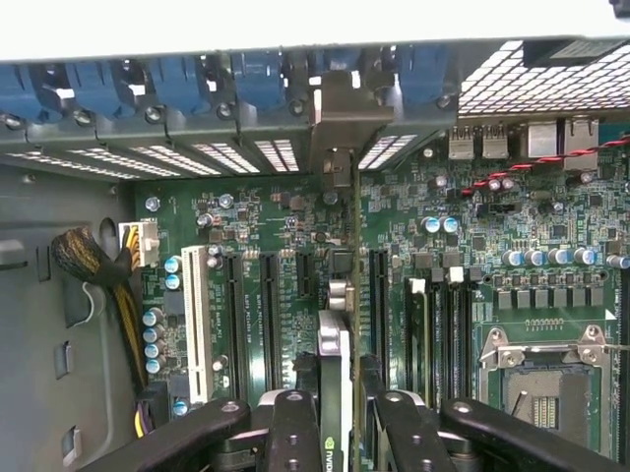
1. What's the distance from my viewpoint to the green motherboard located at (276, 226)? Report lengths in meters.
0.22
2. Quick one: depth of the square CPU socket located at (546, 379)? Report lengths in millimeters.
221
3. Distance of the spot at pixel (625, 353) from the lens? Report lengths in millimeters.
221
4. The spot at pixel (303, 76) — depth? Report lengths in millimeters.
109
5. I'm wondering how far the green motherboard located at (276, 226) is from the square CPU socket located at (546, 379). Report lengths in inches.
7
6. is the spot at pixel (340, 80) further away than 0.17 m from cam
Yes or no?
No
